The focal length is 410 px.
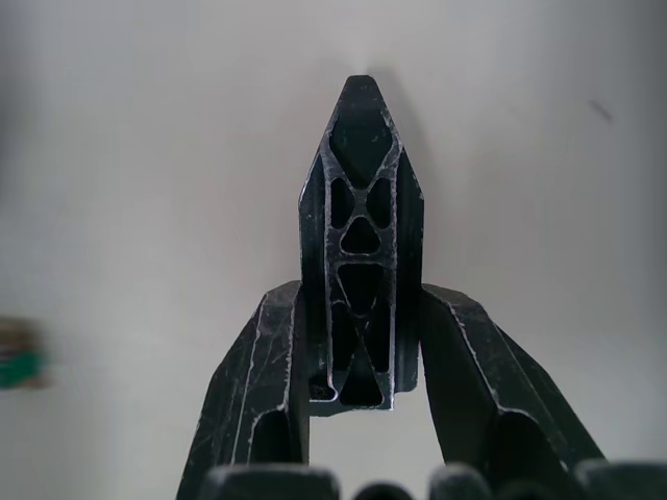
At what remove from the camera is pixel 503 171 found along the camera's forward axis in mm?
96

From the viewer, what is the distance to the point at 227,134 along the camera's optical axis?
0.107 meters

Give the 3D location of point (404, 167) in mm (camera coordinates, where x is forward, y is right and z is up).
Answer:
(84, 14, 16)

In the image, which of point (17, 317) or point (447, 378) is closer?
point (447, 378)

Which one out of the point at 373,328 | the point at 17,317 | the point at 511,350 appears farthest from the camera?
the point at 17,317

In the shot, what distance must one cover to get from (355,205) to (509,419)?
0.047 meters

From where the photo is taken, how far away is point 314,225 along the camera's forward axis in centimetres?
8.6

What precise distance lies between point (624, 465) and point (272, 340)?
52mm

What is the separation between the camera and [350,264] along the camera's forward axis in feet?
0.281

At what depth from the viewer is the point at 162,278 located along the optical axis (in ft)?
0.400

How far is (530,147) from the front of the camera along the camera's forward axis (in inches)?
3.70

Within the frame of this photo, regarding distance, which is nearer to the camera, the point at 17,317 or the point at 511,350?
the point at 511,350

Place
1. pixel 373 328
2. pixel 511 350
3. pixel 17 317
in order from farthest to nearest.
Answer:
1. pixel 17 317
2. pixel 373 328
3. pixel 511 350

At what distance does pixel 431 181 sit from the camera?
0.325 ft

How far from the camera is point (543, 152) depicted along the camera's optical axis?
3.69 inches

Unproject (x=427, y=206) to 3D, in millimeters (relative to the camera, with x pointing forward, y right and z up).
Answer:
(100, 23, 10)

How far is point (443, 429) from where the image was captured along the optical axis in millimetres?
78

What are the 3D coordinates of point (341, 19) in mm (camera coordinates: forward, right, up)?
(96, 2, 54)

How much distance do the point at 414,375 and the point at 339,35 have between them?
0.082 meters

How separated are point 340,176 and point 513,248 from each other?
46 mm

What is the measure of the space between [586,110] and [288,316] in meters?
0.079

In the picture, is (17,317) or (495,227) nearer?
(495,227)
